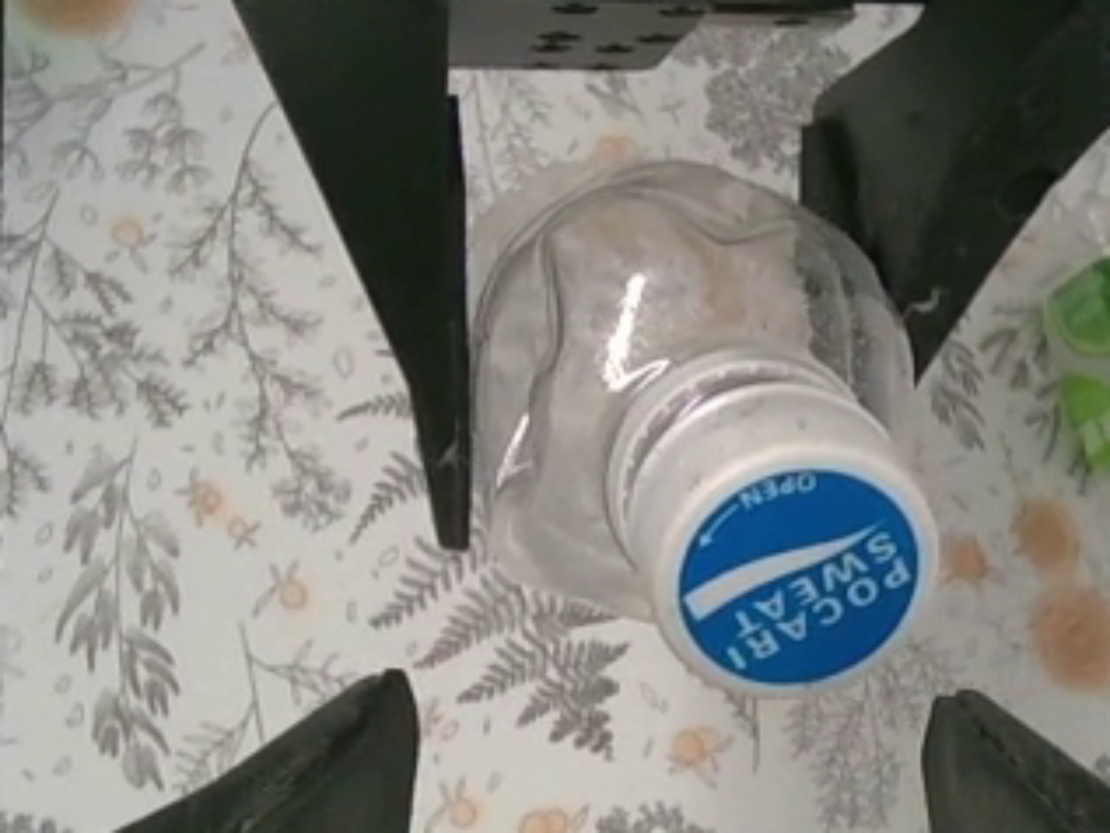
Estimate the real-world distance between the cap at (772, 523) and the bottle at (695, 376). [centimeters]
2.3 centimeters

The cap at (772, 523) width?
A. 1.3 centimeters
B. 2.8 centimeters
B

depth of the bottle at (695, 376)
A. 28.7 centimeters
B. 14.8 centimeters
B

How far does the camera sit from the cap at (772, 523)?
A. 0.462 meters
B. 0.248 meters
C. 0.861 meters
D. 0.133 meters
D

